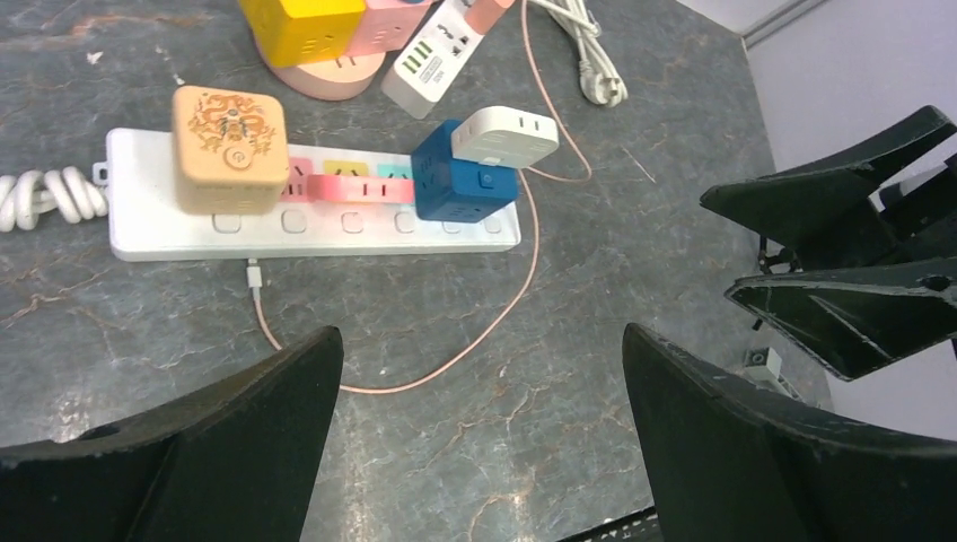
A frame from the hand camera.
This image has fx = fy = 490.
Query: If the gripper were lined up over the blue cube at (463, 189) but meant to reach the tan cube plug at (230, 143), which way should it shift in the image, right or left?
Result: Left.
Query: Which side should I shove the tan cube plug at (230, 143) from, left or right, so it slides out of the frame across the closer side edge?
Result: Right.
